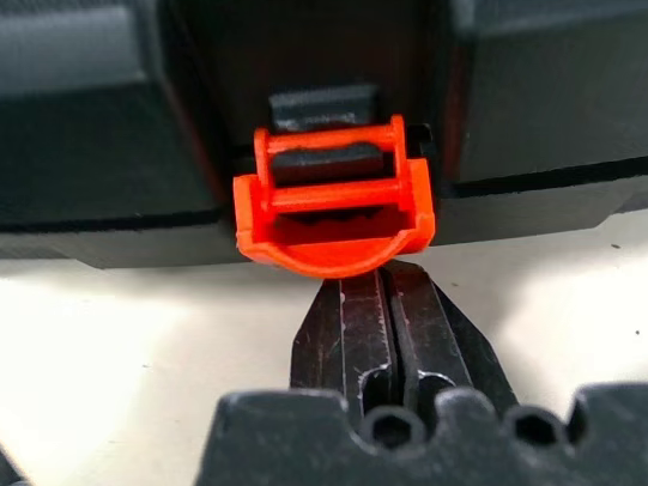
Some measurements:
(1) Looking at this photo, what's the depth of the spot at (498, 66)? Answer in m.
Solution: It's about 0.056 m away.
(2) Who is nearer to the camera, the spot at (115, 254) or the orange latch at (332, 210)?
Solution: The orange latch at (332, 210) is closest.
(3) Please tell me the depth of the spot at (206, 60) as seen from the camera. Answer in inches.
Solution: Depth: 2.5 in.
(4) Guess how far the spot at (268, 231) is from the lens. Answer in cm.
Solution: The camera is 6.9 cm from the spot at (268, 231).
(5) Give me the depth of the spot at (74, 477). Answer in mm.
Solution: Roughly 95 mm from the viewpoint.
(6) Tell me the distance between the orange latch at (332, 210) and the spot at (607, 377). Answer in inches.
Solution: 2.7 in
